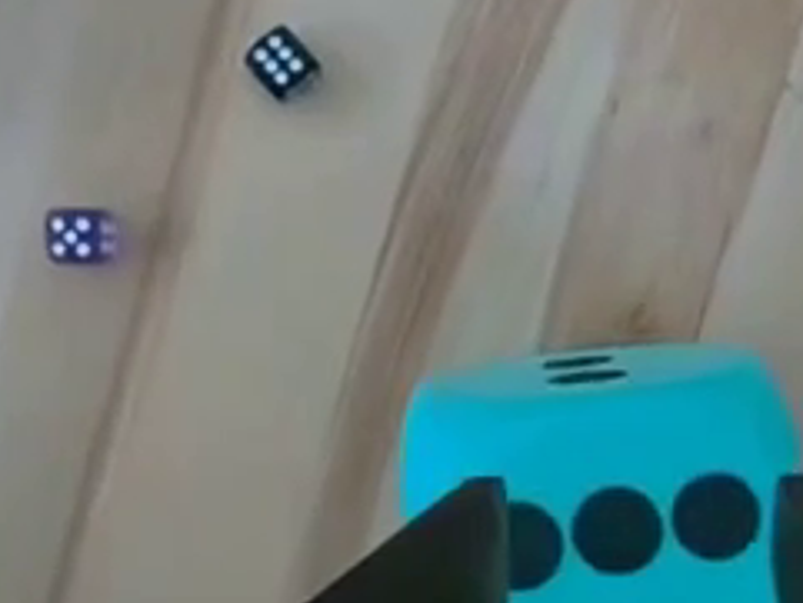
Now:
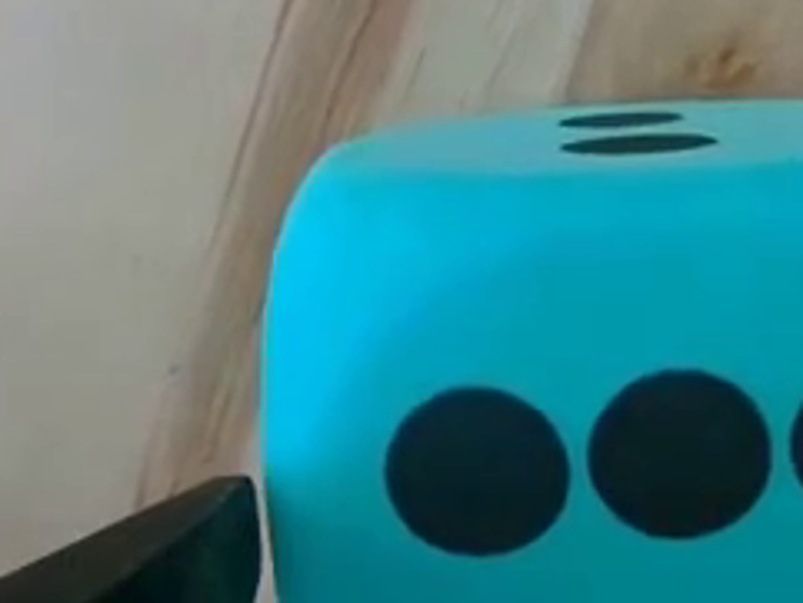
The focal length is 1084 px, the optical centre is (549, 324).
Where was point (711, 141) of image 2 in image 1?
[624, 373]
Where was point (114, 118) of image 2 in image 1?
[262, 383]
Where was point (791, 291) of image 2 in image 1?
[670, 440]
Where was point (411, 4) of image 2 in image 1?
[443, 301]
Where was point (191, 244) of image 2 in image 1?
[311, 458]
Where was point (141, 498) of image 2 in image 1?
out of view
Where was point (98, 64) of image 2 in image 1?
[252, 352]
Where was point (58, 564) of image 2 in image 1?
on the gripper
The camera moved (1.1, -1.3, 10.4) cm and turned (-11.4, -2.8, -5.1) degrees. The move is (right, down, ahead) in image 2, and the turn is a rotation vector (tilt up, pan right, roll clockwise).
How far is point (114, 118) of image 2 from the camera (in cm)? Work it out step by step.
Same point in image 1: (262, 383)
Lens distortion: small
Without the rotation = (262, 383) rotated by (11.4, 2.8, 5.1) degrees = (321, 143)
Disparity in x = 321 − 114 = 207 px
Pixels from centre = 321 − 549 = -228 px
Depth = (focal length × move right − pixels from centre × move ahead) ÷ disparity = (1084 × 1.1 − (-228) × 10.4) ÷ 207 = (1192.4 − (-2371.2)) ÷ 207 = 3563.6 ÷ 207 = 17.2 cm
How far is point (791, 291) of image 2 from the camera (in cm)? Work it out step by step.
Same point in image 1: (670, 440)
Lens distortion: small
Without the rotation = (670, 440) rotated by (11.4, 2.8, 5.1) degrees = (722, 237)
Disparity in x = 722 − 791 = -69 px
Pixels from centre = 722 − 549 = 173 px
Depth = (focal length × move right − pixels from centre × move ahead) ÷ disparity = (1084 × 1.1 − 173 × 10.4) ÷ (-69) = (1192.4 − 1799.2) ÷ (-69) = -606.8 ÷ (-69) = 8.8 cm
